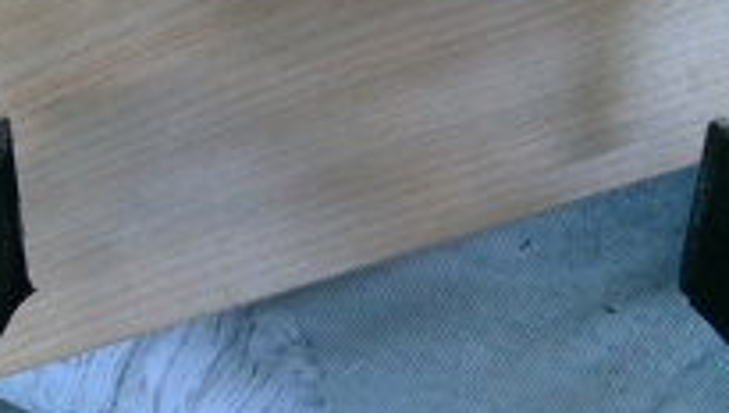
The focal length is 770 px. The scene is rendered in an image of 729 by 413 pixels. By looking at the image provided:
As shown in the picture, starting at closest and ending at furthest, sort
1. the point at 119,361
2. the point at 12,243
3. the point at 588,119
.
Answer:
the point at 12,243
the point at 588,119
the point at 119,361

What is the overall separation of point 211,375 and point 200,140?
0.306ft

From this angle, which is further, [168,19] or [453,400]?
[453,400]

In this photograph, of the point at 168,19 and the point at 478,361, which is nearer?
the point at 168,19

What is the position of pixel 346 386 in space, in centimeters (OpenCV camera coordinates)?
(-0.5, 4.3, 19.2)

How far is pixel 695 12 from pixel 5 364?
0.124 meters

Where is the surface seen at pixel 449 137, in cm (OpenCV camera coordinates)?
(1.2, -1.0, 11.5)

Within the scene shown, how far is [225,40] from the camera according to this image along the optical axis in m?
0.105

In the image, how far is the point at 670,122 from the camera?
0.116 metres

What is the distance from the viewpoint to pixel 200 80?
0.107m

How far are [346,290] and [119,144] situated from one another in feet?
0.288

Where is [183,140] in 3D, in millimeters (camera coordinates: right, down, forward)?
(-27, -10, 112)

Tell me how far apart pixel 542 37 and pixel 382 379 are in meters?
0.109

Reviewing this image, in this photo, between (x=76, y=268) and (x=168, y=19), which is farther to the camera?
(x=76, y=268)

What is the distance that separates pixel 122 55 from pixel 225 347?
100 millimetres

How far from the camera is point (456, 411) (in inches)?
7.73

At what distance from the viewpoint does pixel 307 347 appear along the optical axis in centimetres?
18.9

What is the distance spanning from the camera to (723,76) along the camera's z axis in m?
0.113

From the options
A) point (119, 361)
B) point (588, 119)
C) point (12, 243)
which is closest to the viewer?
point (12, 243)

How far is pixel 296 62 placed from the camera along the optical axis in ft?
0.351

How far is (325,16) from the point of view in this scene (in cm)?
10.4

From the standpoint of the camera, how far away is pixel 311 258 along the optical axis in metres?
0.125
